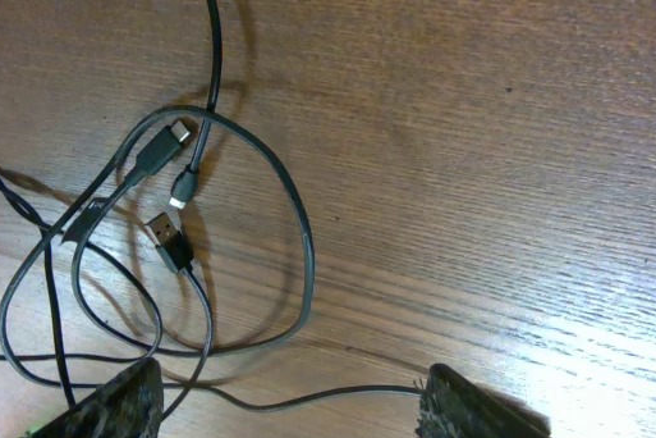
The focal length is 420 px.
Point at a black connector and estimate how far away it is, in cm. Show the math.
Location: (174, 247)
Edge pixels: (154, 218), (188, 269)
Size in pixels = √((188 - 154)² + (269 - 218)²) = 61 px
Real size ≈ 3.3 cm
Depth = focal length · real size / size in pixels = 420 · 3.3 / 61 = 22.7 cm
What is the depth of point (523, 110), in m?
0.147
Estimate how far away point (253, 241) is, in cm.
20.9
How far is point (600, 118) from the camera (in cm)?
14.0
